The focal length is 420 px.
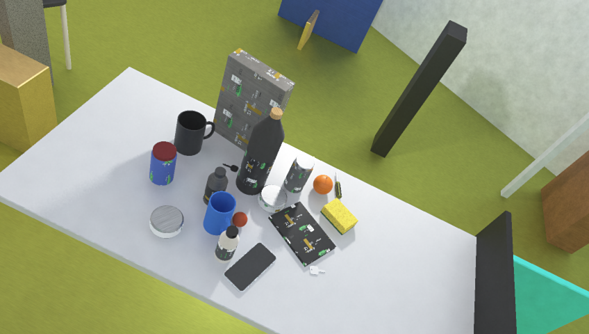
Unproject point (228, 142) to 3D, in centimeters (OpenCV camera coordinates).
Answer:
(-21.5, -7.9, 139.2)

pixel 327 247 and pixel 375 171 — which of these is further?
pixel 375 171

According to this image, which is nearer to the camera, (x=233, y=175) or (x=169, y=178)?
(x=169, y=178)

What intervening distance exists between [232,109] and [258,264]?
47.7 centimetres

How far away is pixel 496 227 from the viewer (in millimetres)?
1366

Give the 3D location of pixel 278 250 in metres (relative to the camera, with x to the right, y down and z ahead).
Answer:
(-0.044, 0.233, 1.194)

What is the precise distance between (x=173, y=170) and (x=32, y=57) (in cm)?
152.5

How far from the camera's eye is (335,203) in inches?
52.06

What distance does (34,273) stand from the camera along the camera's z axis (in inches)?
70.22

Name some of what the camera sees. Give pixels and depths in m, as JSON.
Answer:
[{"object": "box", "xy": [248, 97], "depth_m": 1.244}, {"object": "can", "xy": [166, 221], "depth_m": 1.103}, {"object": "mug", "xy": [189, 138], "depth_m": 1.247}]

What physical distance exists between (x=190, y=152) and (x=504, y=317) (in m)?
0.991

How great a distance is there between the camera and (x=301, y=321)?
1081 millimetres

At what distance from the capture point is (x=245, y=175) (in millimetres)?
1228

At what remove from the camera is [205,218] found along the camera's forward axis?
3.729 feet

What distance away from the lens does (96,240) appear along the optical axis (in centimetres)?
105.2

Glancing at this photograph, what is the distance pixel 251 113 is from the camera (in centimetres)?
127.5

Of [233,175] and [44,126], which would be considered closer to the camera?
[233,175]

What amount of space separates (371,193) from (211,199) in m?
0.580
